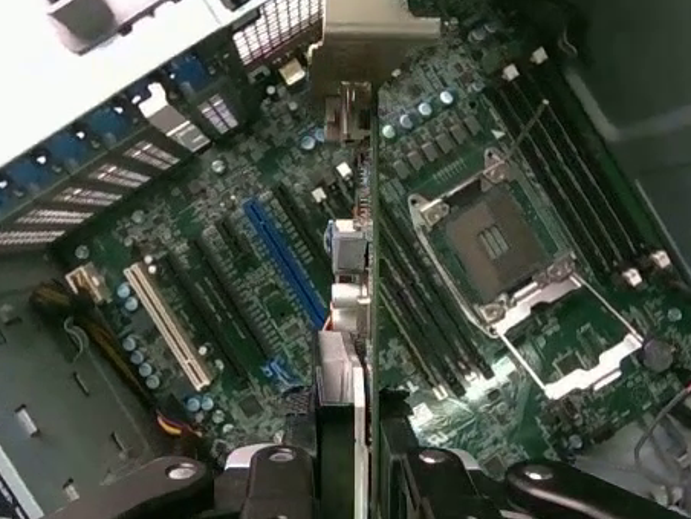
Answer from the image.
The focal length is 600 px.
- What's the distance to the spot at pixel (8, 189) from the camera position? (in centimeters)
- 25.4 centimetres
- Which is more close to camera, the spot at pixel (5, 305) or the spot at pixel (580, 242)?
- the spot at pixel (5, 305)
- how much further is the spot at pixel (312, 316) than the spot at pixel (103, 65) from the cam
(in centimeters)
- 15.4 centimetres
